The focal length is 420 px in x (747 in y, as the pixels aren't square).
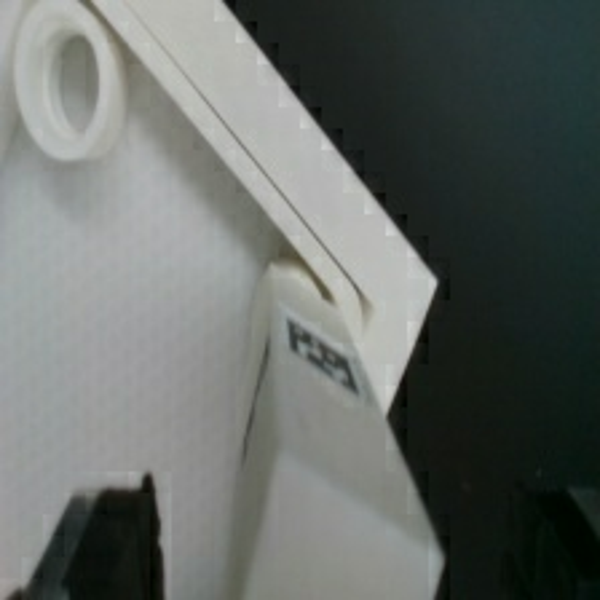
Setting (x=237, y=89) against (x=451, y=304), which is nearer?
(x=237, y=89)

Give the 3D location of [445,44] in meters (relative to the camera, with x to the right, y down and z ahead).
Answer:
(0.066, -0.066, 0.198)

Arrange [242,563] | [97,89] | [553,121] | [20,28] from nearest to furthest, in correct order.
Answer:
[242,563]
[20,28]
[97,89]
[553,121]

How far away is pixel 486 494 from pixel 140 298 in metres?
0.183

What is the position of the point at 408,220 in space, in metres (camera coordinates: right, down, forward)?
(0.050, -0.020, 0.205)

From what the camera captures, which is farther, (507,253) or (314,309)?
(507,253)

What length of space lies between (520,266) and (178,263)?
168mm

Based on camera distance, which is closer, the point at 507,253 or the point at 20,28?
the point at 20,28

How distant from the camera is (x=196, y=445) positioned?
0.200 meters

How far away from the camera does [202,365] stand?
0.196 metres

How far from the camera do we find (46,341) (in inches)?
7.35

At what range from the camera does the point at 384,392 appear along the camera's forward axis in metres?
0.183

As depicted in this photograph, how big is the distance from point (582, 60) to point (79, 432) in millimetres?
259

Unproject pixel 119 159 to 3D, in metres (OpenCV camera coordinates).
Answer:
(-0.079, -0.033, 0.182)

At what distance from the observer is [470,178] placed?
0.677ft

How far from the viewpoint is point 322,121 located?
19.5cm

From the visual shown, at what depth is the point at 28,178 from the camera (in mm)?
178

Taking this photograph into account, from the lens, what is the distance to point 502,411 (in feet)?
0.727

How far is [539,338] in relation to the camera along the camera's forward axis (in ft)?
0.721

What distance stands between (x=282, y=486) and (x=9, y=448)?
0.179 meters

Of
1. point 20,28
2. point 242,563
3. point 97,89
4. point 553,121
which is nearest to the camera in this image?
point 242,563

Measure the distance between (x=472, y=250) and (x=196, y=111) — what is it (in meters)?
0.136
